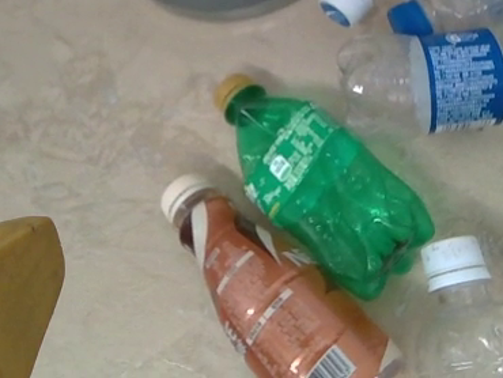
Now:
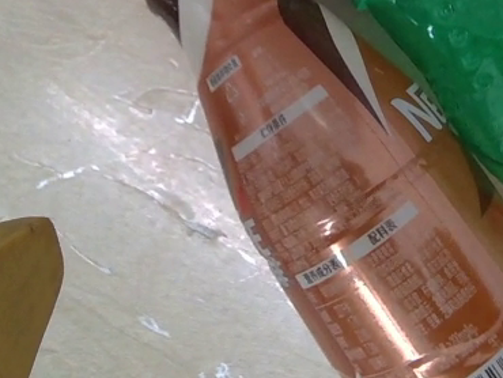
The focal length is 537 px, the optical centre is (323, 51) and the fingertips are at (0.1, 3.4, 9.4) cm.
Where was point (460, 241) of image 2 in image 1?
[313, 303]
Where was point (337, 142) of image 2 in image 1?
[257, 270]
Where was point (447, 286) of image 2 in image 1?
[307, 321]
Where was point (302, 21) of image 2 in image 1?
[245, 229]
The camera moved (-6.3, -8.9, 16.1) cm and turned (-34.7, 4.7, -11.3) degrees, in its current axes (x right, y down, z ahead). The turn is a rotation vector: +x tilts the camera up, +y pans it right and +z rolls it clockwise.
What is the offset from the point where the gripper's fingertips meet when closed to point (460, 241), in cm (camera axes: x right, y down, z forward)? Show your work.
Match in image 1: (313, 303)
Lens distortion: small
Corrected for the turn = (313, 303) rotated by (34.7, -4.7, 11.3) degrees = (256, -48)
Shift in y = -48 − 241 = -289 px
Pixels from centre = -48 − 51 = -99 px
Depth = (focal length × move down − pixels from centre × move ahead) ÷ shift = (537 × (-8.9) − (-99) × 16.1) ÷ (-289) = (-4779.3 − (-1593.9)) ÷ (-289) = -3185.4 ÷ (-289) = 11.0 cm
Right of the camera = (x − centre x) × depth ÷ focal length = (460 − 323) × 11.0 ÷ 537 = 2.8 cm
Down from the camera = (y − centre y) × depth ÷ focal length = (241 − 51) × 11.0 ÷ 537 = 3.9 cm
Offset = (right, down, depth) − fingertips = (2.8, 3.9, 11.0) − (0.1, 3.4, 9.4) = (2.7, 0.5, 1.6) cm
Between the fingers? maybe
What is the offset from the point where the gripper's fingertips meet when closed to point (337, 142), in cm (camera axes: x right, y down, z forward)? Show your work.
Match in image 1: (257, 270)
Lens distortion: small
Corrected for the turn = (257, 270) rotated by (34.7, -4.7, 11.3) degrees = (206, -87)
Shift in y = -87 − 142 = -229 px
Pixels from centre = -87 − 51 = -138 px
Depth = (focal length × move down − pixels from centre × move ahead) ÷ shift = (537 × (-8.9) − (-138) × 16.1) ÷ (-229) = (-4779.3 − (-2221.8)) ÷ (-229) = -2557.5 ÷ (-229) = 11.2 cm
Right of the camera = (x − centre x) × depth ÷ focal length = (337 − 323) × 11.2 ÷ 537 = 0.3 cm
Down from the camera = (y − centre y) × depth ÷ focal length = (142 − 51) × 11.2 ÷ 537 = 1.9 cm
Offset = (right, down, depth) − fingertips = (0.3, 1.9, 11.2) − (0.1, 3.4, 9.4) = (0.2, -1.5, 1.8) cm
Between the fingers? no
